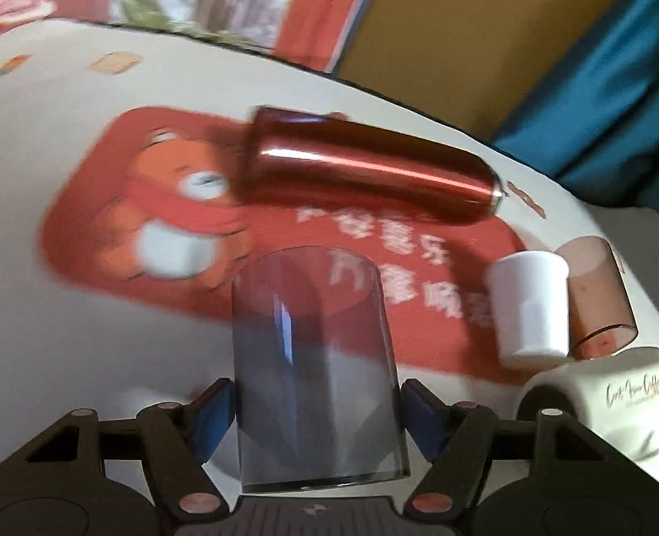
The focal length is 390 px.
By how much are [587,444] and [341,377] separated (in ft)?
0.246

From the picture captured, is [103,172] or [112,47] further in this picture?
[112,47]

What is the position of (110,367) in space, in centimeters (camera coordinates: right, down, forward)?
(-9.9, 4.4, 15.5)

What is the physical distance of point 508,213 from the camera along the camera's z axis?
392 millimetres

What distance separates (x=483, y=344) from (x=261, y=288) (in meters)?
0.185

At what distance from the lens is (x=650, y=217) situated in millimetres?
489

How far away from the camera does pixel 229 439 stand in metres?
0.157

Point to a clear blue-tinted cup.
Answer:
(314, 374)

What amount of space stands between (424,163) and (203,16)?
503 mm

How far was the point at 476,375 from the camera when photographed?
237mm

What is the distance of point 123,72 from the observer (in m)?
0.296

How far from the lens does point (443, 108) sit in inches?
21.53

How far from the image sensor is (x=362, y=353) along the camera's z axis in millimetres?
125

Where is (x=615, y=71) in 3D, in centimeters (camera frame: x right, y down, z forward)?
(35.4, -24.9, 34.3)

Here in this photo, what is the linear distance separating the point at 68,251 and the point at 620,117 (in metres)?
0.602

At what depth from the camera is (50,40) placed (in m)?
0.296

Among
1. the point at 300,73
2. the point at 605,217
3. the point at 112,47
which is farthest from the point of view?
the point at 605,217

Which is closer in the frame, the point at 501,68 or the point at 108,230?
the point at 108,230
